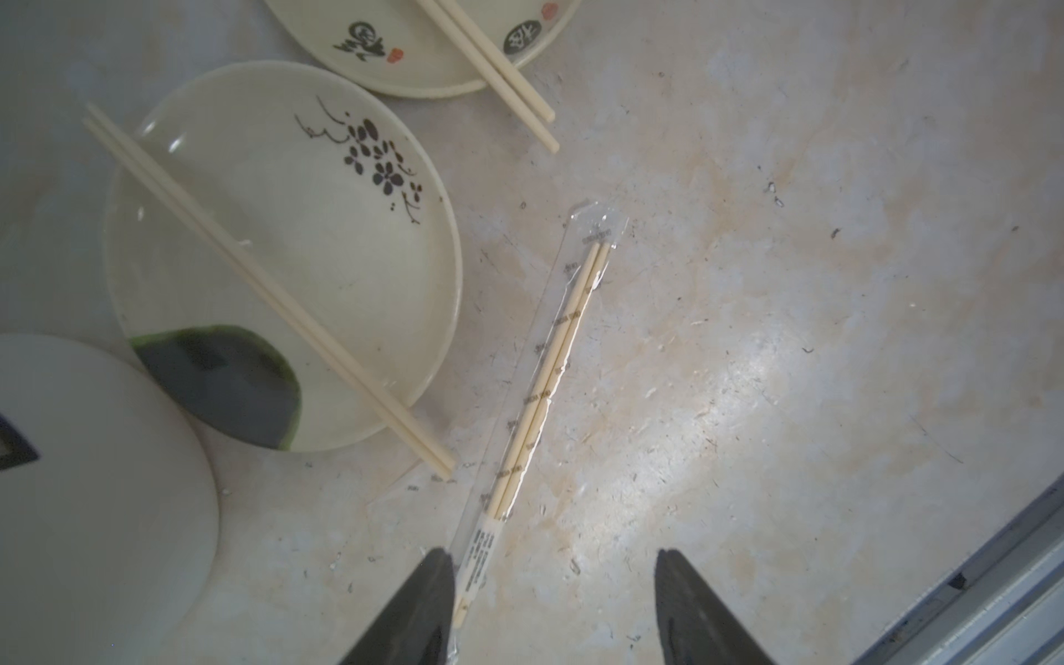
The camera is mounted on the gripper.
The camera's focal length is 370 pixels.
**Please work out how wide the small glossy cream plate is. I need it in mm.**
About 151 mm

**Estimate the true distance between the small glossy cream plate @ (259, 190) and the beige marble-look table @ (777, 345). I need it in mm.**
About 243 mm

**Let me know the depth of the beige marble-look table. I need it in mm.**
About 180 mm

